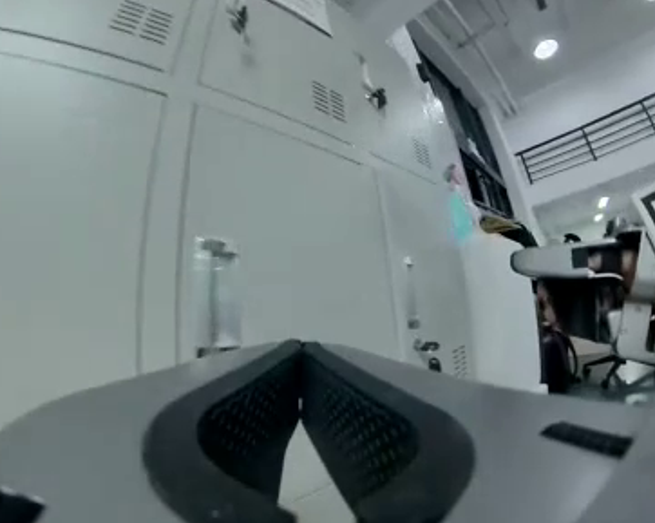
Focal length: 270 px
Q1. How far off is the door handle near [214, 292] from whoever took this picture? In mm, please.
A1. Depth: 231 mm.

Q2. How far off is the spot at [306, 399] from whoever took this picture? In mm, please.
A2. Depth: 110 mm.

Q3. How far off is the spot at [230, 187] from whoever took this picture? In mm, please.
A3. Depth: 254 mm.

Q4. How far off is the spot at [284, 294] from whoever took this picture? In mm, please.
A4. Depth: 280 mm.

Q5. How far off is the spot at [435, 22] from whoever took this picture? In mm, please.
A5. Depth: 3177 mm.

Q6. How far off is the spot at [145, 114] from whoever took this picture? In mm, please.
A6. Depth: 198 mm.

